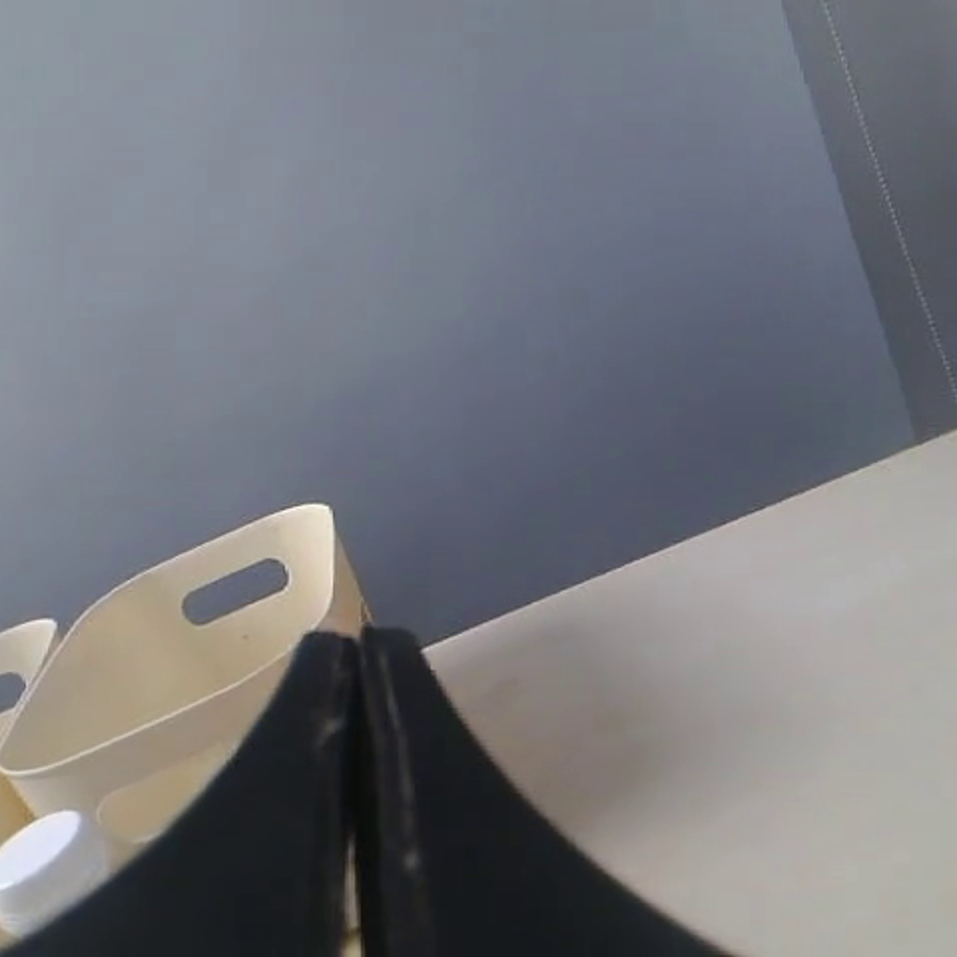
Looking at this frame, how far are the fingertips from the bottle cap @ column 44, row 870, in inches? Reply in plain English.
From the fingertips, the distance to the bottle cap @ column 44, row 870 comes to 10.2 in.
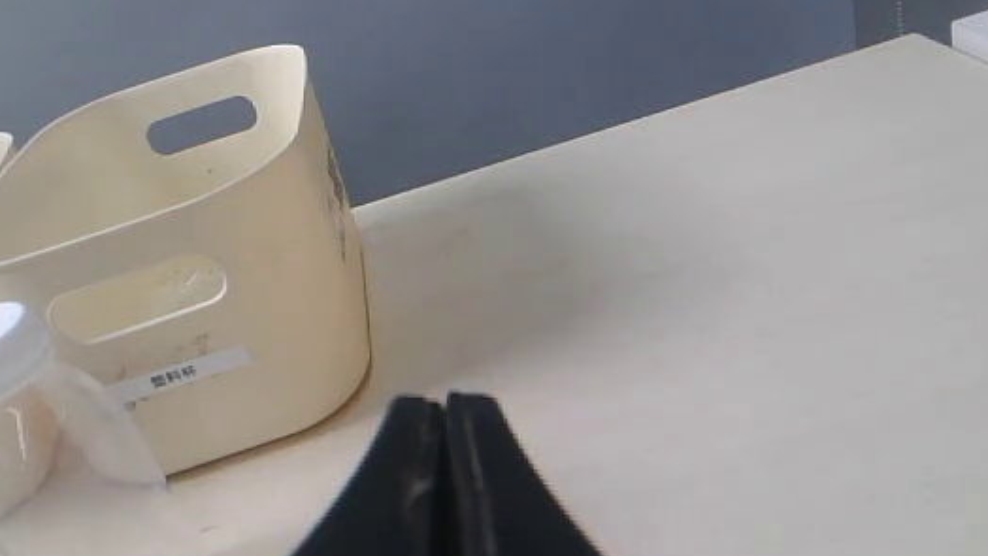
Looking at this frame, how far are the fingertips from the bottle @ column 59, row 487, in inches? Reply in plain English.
From the fingertips, the distance to the bottle @ column 59, row 487 comes to 10.2 in.
